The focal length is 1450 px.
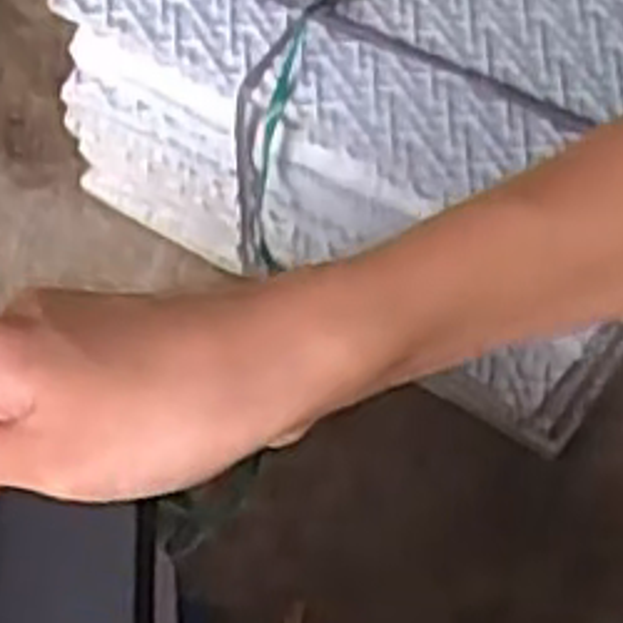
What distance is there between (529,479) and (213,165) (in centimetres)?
20.8

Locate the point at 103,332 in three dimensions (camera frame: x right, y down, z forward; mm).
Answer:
(-50, 5, 352)

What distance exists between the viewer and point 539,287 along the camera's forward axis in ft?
1.14

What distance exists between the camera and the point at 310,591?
2.091ft

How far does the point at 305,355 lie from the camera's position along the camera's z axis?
0.34 metres

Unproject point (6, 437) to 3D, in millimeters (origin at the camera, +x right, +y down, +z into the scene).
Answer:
(-74, 31, 356)

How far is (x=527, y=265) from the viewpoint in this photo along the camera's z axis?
346 millimetres

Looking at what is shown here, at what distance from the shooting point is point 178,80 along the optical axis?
663 millimetres

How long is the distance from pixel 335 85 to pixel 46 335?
312 millimetres

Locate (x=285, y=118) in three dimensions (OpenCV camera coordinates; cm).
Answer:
(-1.1, -8.4, 64.4)

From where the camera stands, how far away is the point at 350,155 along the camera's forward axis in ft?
2.10

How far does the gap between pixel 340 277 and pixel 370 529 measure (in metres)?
0.32

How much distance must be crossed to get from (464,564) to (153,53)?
0.27 m

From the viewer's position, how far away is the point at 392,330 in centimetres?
34.1

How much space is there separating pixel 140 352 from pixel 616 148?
12.7 cm

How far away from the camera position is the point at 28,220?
0.75 meters

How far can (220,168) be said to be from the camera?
2.258 ft
